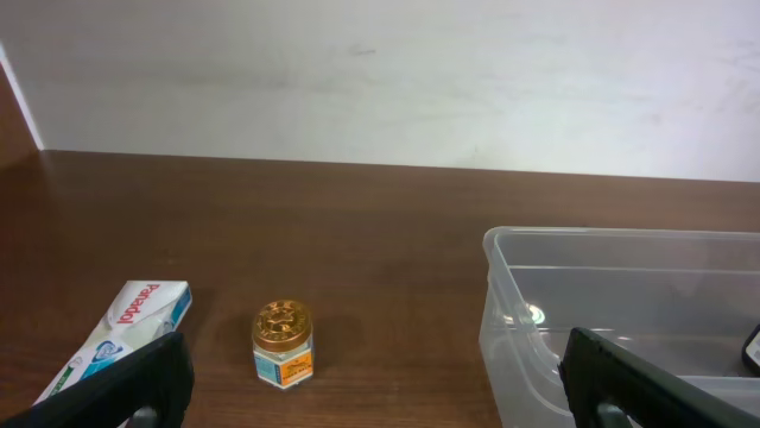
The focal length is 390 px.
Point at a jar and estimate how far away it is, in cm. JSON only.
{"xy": [283, 345], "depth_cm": 25.1}
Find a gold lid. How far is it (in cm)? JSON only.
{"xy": [283, 319], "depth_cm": 26.3}
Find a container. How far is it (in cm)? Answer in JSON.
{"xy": [658, 287], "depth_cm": 30.7}
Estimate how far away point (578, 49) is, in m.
0.541
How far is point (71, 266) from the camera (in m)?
0.376
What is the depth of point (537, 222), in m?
0.492
